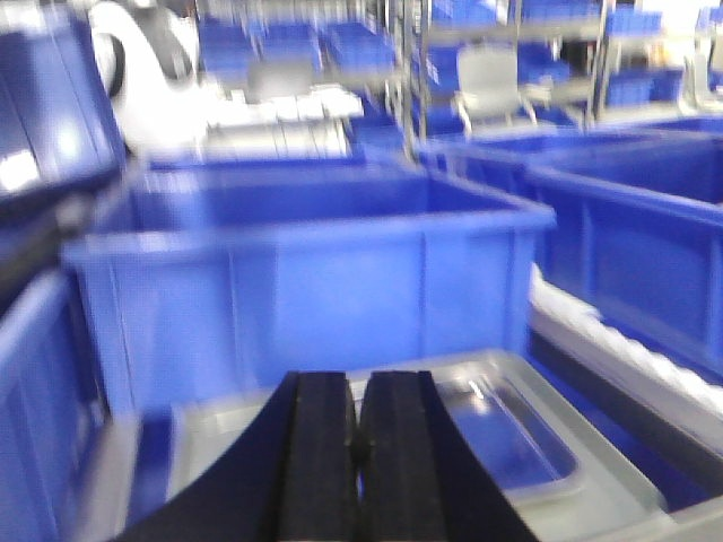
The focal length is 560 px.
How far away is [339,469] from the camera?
0.086 metres

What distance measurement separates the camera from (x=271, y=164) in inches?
42.03

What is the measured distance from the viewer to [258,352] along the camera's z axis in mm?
550

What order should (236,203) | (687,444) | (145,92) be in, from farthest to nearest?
(145,92) > (236,203) > (687,444)

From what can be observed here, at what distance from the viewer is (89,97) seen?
28.20 inches

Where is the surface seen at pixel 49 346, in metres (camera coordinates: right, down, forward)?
(-0.237, 0.078, 0.448)

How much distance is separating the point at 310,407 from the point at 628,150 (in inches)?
36.96

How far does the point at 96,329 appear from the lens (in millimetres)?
502

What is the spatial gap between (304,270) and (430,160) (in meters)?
0.615

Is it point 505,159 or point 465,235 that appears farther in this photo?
point 505,159

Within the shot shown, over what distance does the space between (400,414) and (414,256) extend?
1.550 ft

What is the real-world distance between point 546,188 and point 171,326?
544mm

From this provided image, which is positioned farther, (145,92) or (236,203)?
(145,92)

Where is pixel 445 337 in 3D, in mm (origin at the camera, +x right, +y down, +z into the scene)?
(104, 96, 599)

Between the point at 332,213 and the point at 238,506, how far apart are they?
791 millimetres

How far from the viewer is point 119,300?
501mm

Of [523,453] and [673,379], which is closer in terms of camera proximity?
[523,453]

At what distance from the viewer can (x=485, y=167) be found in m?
0.937

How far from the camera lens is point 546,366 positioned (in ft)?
2.031

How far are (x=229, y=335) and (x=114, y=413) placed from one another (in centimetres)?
12.6

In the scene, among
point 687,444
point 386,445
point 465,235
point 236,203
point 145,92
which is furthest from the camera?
point 145,92

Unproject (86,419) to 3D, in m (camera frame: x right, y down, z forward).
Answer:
(-0.242, 0.159, 0.522)

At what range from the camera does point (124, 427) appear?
0.516m
